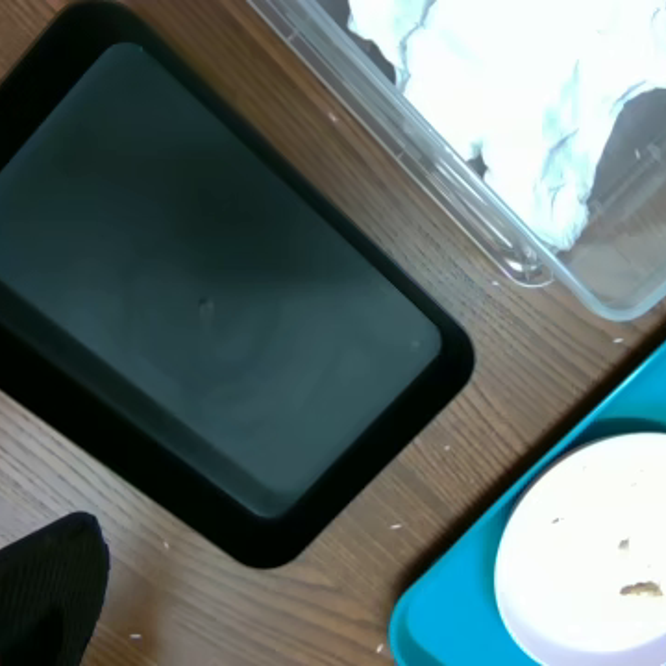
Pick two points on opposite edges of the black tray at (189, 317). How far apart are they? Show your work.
Physical span ≈ 20.2 cm
Opposite edges: (50, 423), (291, 170)
Span in pixels = √((291 - 50)² + (423 - 170)²) = 349 px
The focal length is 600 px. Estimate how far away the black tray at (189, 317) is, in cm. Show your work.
Distance = focal length × physical span / span in pixels = 600 × 20.2 / 349 = 34.7 cm
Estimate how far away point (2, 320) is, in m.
0.33
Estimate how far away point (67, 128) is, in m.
0.31
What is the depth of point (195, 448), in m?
0.36
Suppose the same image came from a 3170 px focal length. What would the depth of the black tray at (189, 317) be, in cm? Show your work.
Distance = focal length × physical span / span in pixels = 3170 × 20.2 / 349 = 183.5 cm
